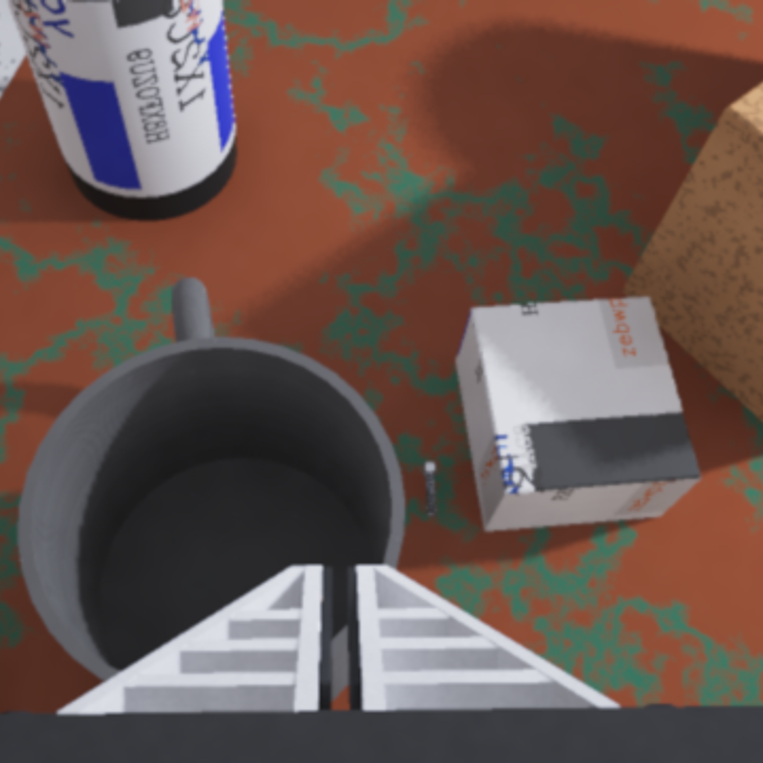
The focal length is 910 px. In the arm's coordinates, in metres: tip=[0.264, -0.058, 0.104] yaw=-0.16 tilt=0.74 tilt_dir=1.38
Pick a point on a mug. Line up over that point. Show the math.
Mug: pixel (202, 492)
Going straight down, the gripper lands at: (323, 735)
Error right in the picture: about -0.039 m
Error up in the picture: about 0.073 m
Picture right, in the arm's axes = (cos(yaw), sin(yaw)) = (cos(-0.16), sin(-0.16)) = (0.987, -0.159)
Picture up, in the arm's axes = (-sin(yaw), cos(yaw)) = (0.159, 0.987)
Move = error right * picture right + error up * picture up = -0.039 * (0.987, -0.159) + 0.073 * (0.159, 0.987) = (-0.027, 0.078) m
Target = tip + move = (0.264, -0.058) + (-0.027, 0.078) = (0.237, 0.020) m
Length of the move = sqrt((-0.027)^2 + 0.078^2) = 0.083 m
Lined up already (within 0.02 m)? 0.083 >= 0.02, so no
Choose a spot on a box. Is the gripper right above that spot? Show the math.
Box: pixel (573, 414)
Going straight down, the gripper lands at: (323, 735)
Error right in the picture: about 0.074 m
Error up in the picture: about 0.086 m
Picture right, in the arm's axes = (cos(yaw), sin(yaw)) = (cos(-0.16), sin(-0.16)) = (0.987, -0.159)
Picture up, in the arm's axes = (-sin(yaw), cos(yaw)) = (0.159, 0.987)
Move = error right * picture right + error up * picture up = 0.074 * (0.987, -0.159) + 0.086 * (0.159, 0.987) = (0.087, 0.073) m
Target = tip + move = (0.264, -0.058) + (0.087, 0.073) = (0.351, 0.015) m
Length of the move = sqrt(0.087^2 + 0.073^2) = 0.114 m
Lined up (within 0.02 m)? 0.114 >= 0.02, so no
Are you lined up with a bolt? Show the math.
Bolt: pixel (431, 499)
Going straight down, the gripper lands at: (323, 735)
Error right in the picture: about 0.035 m
Error up in the picture: about 0.071 m
Picture right, in the arm's axes = (cos(yaw), sin(yaw)) = (cos(-0.16), sin(-0.16)) = (0.987, -0.159)
Picture up, in the arm's axes = (-sin(yaw), cos(yaw)) = (0.159, 0.987)
Move = error right * picture right + error up * picture up = 0.035 * (0.987, -0.159) + 0.071 * (0.159, 0.987) = (0.046, 0.065) m
Target = tip + move = (0.264, -0.058) + (0.046, 0.065) = (0.310, 0.007) m
Length of the move = sqrt(0.046^2 + 0.065^2) = 0.080 m
Lined up (within 0.02 m)? 0.080 >= 0.02, so no
